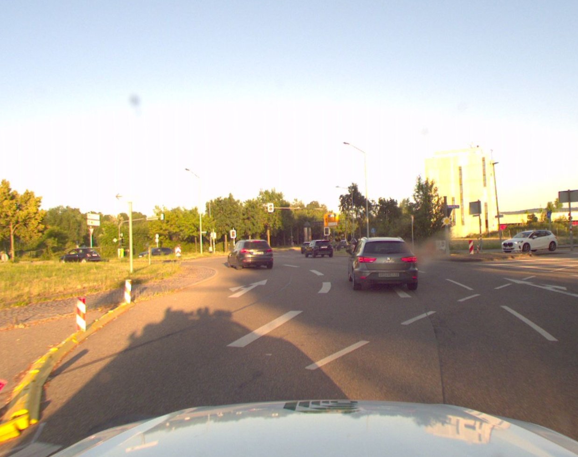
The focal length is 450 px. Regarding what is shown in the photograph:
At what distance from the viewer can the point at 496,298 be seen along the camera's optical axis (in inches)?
382

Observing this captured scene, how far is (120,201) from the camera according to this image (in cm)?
1743

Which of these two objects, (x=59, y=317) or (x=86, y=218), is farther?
(x=86, y=218)

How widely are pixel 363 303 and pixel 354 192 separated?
2693 inches

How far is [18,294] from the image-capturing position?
1099 centimetres

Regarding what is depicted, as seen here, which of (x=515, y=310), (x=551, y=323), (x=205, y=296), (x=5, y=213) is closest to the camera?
(x=551, y=323)

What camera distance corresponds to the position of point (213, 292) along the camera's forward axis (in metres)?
12.4

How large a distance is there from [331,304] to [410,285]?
3.15 meters

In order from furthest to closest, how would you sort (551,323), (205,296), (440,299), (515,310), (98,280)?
(98,280) → (205,296) → (440,299) → (515,310) → (551,323)

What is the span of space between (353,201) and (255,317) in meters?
68.7

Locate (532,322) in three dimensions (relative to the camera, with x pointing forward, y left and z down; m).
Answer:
(7.11, -3.96, 1.49)

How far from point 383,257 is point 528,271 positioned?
8.60m

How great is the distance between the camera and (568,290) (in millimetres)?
10707

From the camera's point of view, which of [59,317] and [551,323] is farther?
[59,317]

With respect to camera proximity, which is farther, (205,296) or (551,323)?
(205,296)

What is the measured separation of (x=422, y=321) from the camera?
7.53 metres

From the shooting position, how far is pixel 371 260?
11.0 m

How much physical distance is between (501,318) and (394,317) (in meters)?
1.78

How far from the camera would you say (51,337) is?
7.22m

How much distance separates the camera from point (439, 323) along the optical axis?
23.9 ft

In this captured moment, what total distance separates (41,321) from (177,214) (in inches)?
2724

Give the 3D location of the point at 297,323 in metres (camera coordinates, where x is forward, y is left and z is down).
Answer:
(7.57, -0.16, 1.56)

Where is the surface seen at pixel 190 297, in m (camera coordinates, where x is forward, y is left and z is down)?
(11.53, 2.42, 1.70)
